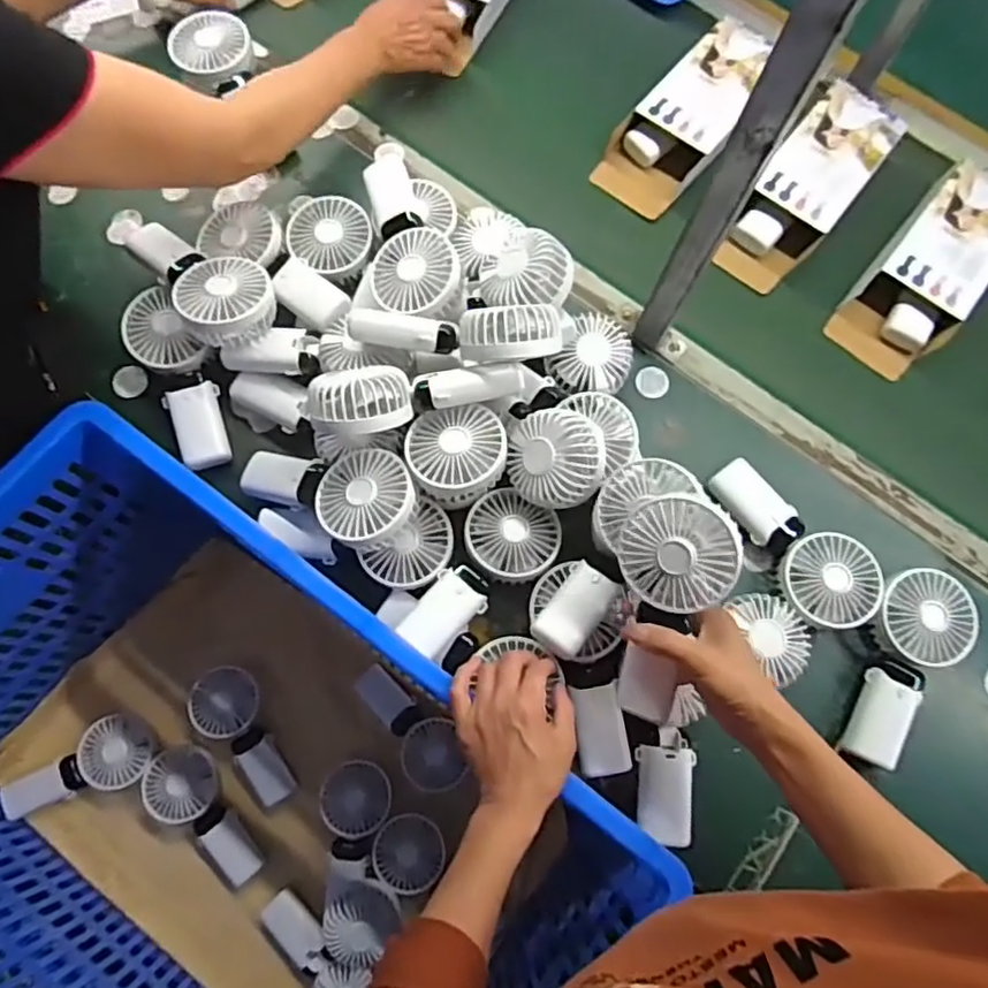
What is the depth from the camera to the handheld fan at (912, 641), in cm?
65.3
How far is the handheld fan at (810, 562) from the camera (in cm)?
67.7
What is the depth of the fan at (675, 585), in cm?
52.0
